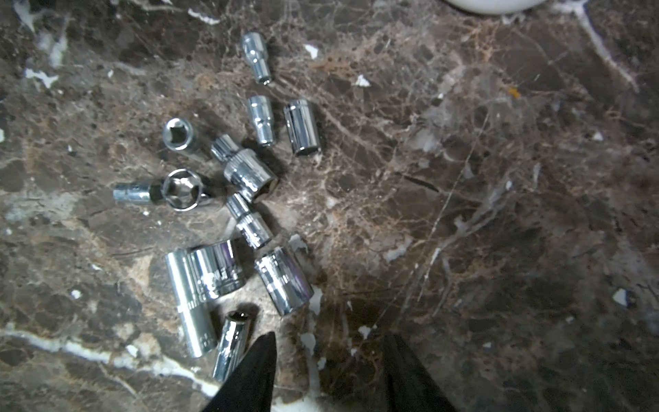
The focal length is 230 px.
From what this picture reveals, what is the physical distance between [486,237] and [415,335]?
0.053m

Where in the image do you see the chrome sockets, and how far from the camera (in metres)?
(249, 174), 0.097 metres

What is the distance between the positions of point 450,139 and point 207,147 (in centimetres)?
11.4

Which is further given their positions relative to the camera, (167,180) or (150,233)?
(150,233)

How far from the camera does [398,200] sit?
10.9 centimetres

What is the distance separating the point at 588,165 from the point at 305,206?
5.10 inches

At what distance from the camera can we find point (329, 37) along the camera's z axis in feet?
0.370

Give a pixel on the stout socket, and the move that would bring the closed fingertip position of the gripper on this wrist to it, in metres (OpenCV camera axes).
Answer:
(284,282), offset (-0.018, -0.023, 0.000)

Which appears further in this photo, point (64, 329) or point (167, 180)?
point (64, 329)

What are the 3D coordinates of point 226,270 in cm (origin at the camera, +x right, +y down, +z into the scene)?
(-4.1, 2.3, 9.6)

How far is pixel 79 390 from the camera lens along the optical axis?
0.114m

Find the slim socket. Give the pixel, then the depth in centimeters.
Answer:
[229,346], 10.1 centimeters

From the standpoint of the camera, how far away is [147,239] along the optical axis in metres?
0.114

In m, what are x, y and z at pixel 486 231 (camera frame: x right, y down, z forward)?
(0.073, 0.009, 0.106)

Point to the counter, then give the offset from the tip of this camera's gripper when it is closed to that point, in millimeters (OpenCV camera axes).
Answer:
[499,214], offset (79, -49, 11)

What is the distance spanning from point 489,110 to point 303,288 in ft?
0.373

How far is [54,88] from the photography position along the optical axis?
0.392ft

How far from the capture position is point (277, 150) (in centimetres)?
11.3

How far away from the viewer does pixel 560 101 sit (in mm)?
106

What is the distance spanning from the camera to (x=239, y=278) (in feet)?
0.327
